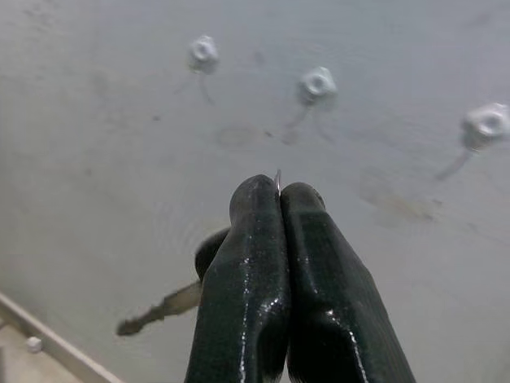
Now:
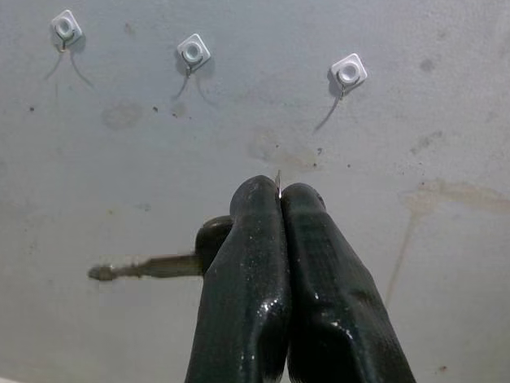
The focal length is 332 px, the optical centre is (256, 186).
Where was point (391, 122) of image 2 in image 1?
out of view
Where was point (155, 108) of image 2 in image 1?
[268, 134]
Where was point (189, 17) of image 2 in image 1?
[320, 51]
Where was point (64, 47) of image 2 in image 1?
[197, 68]
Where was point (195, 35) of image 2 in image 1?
[323, 69]
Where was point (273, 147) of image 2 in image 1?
[384, 191]
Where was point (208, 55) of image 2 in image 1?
[334, 90]
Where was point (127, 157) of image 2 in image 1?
[231, 176]
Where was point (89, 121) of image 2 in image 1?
[204, 137]
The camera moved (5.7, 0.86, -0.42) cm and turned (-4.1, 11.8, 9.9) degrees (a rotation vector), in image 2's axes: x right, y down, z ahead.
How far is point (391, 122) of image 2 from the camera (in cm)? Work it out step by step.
Same point in image 1: out of view, so can't triangulate
Depth ≈ 49.7 cm
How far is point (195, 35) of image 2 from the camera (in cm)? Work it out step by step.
Same point in image 1: (323, 69)
Lens distortion: small
With the camera's turn undone = (323, 69) rotated by (4.1, -11.8, -9.9) degrees = (232, 39)
Shift in x = 232 − 195 = 37 px
Pixels from centre = 232 − 256 = -24 px
Depth = (focal length × move right − pixels from centre × move ahead) / shift = (332 × 5.7 − (-24) × (-0.42)) / 37 = (1892.4 − 10.08) / 37 = 1882.32 / 37 = 50.9 cm
